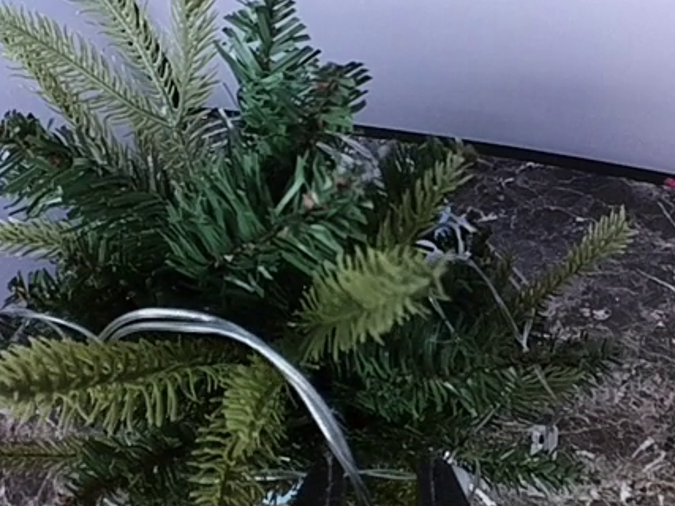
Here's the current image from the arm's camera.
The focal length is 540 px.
Out of the spot at pixel (426, 422) and the spot at pixel (580, 203), the one further from the camera is the spot at pixel (580, 203).
Judging by eye, the spot at pixel (108, 201) is 142 mm from the camera.
From the lens, the spot at pixel (631, 144) is about 527 mm away.
Straight-line distance, the spot at pixel (580, 203) to the spot at pixel (198, 377): 497 mm.
